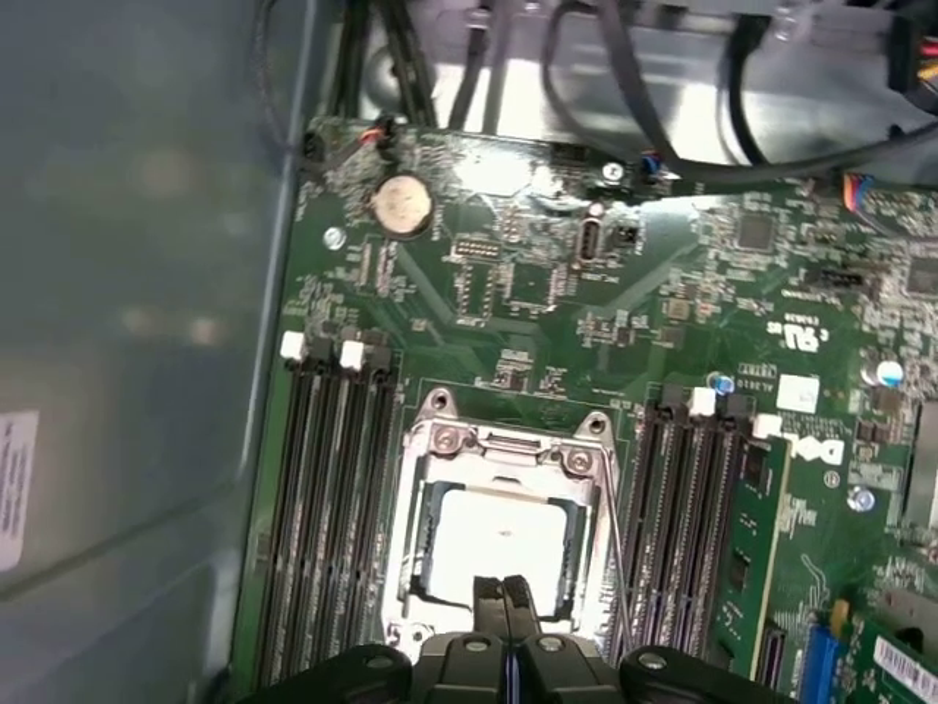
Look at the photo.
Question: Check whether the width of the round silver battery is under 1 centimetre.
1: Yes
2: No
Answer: 2

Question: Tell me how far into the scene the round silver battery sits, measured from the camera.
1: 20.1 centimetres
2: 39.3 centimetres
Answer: 1

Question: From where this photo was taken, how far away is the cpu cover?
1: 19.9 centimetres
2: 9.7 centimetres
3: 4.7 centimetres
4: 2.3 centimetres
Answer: 1

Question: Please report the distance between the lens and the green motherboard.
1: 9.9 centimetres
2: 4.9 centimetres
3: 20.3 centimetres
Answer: 3

